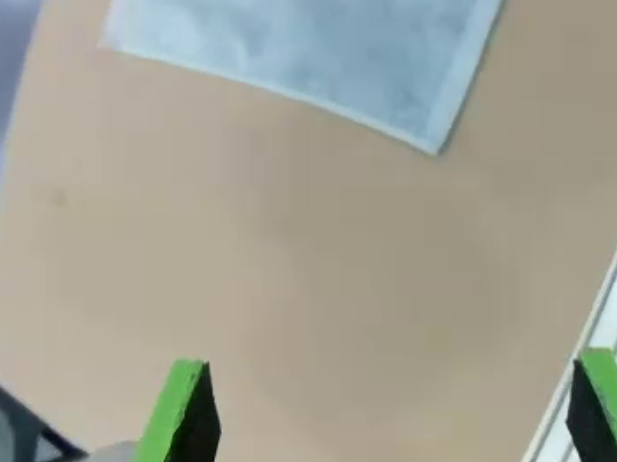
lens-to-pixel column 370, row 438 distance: 20.5in
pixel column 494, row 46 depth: 17.4in
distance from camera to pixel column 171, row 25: 21.5in
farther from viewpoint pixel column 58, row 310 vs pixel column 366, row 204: Pixel column 58, row 310
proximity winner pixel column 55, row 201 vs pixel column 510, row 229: Pixel column 510, row 229
